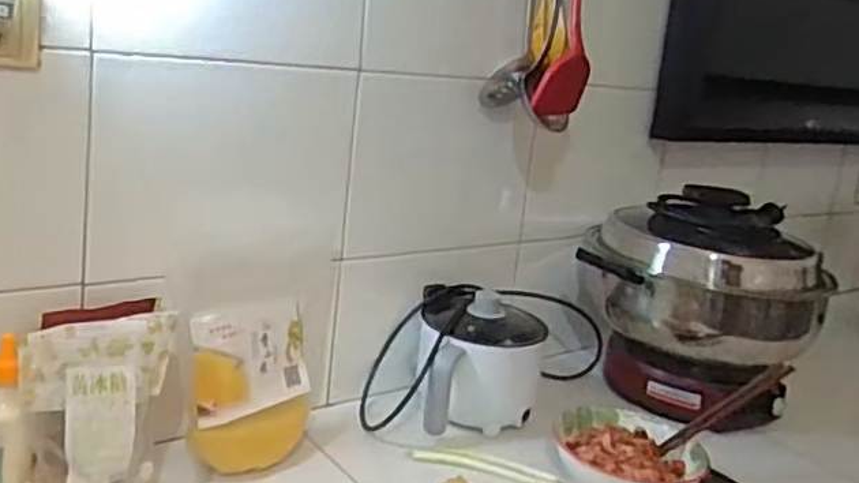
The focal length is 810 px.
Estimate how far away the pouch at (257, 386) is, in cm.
92.2
